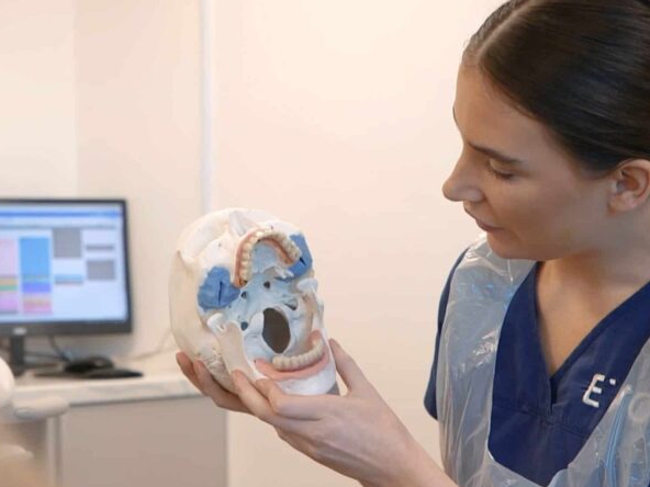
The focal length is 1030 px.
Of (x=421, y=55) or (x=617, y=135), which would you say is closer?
(x=617, y=135)

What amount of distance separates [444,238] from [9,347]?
4.79 feet

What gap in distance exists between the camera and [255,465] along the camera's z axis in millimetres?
3009

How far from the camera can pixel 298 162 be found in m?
2.82

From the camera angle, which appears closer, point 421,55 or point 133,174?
point 421,55

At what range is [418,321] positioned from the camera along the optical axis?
8.24 feet

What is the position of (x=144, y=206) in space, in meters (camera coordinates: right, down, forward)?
(-0.57, -0.12, 3.21)

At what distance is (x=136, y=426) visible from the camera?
9.47 feet

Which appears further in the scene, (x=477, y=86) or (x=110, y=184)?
(x=110, y=184)

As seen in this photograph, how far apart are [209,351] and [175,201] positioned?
1601 millimetres

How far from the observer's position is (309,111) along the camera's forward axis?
277 cm

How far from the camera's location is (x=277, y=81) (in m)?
2.85

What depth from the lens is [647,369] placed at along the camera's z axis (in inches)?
53.6

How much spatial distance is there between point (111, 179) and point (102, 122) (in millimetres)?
187

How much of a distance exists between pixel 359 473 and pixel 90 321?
191 centimetres

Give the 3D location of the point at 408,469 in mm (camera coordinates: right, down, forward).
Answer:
(109, 296, 1345)

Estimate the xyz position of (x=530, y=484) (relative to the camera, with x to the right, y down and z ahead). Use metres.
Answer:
(0.28, 0.33, 1.41)

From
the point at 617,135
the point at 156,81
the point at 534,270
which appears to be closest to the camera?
the point at 617,135

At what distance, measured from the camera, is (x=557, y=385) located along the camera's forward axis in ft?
4.86

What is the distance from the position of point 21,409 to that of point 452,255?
1064 millimetres

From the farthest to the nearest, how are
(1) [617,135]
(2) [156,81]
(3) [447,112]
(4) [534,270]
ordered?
(2) [156,81] → (3) [447,112] → (4) [534,270] → (1) [617,135]

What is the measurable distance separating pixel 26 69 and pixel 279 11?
3.17 feet

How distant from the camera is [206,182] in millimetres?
3034
